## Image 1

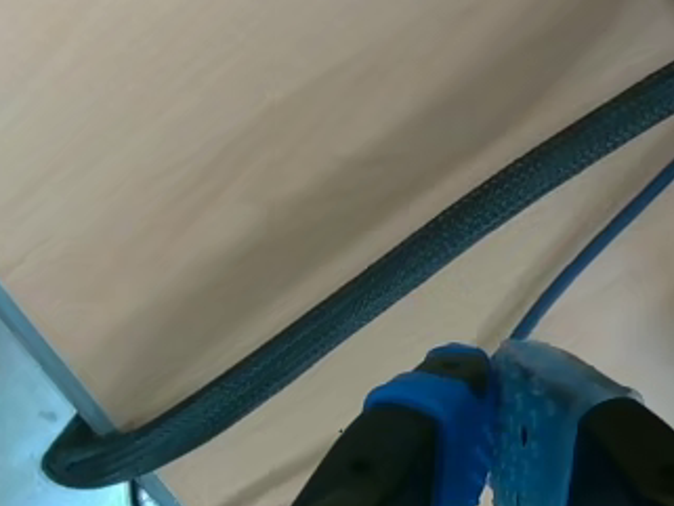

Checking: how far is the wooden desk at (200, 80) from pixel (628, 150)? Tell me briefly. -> That's roughly 14.3 cm.
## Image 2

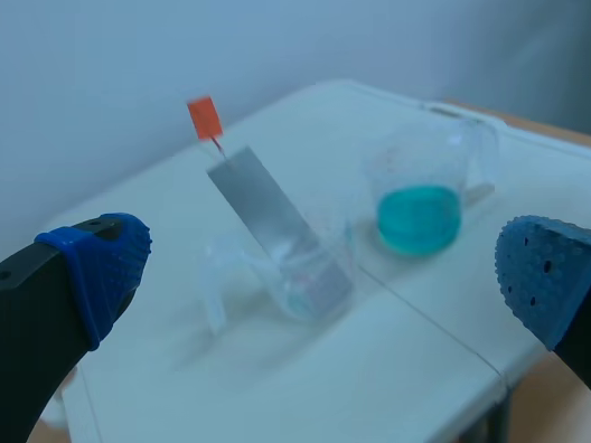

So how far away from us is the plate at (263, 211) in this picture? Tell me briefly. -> 37.0 cm.
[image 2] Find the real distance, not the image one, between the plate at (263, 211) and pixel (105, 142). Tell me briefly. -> Just about 44.0 cm.
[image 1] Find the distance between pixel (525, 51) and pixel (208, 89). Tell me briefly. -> I'd say 10.1 cm.
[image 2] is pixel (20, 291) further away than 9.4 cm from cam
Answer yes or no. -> No
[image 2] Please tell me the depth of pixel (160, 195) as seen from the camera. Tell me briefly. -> It's roughly 59.3 cm from the lens.
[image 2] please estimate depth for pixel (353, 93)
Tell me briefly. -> Looks like 70.8 cm.
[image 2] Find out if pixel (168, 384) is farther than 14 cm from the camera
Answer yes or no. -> Yes
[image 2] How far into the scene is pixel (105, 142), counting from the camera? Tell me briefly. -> Pixel (105, 142) sits about 69.2 cm away.
